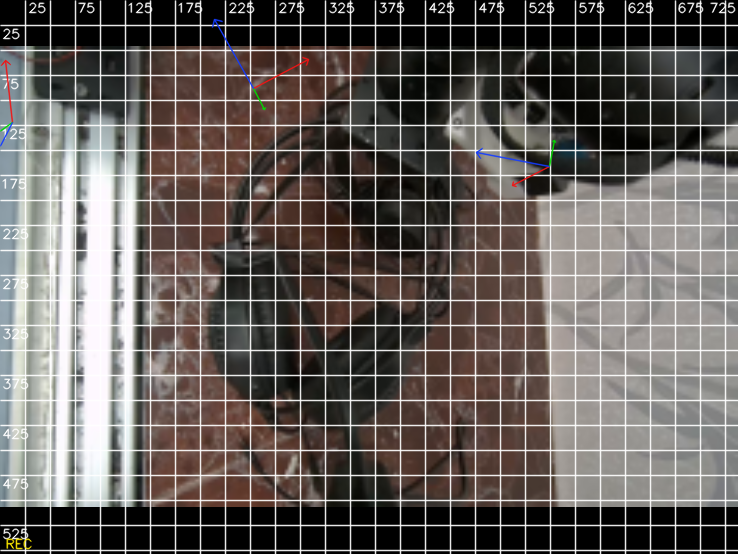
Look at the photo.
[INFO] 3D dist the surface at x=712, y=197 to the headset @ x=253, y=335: 707 mm
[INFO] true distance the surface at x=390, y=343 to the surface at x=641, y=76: 185 mm
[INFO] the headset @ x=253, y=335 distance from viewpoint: 209 mm
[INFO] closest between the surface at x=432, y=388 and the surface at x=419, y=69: The surface at x=419, y=69
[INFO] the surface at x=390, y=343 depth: 245 mm
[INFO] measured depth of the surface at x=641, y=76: 112 mm
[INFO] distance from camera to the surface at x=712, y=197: 542 mm
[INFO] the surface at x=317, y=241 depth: 438 mm
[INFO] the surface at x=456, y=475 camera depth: 536 mm
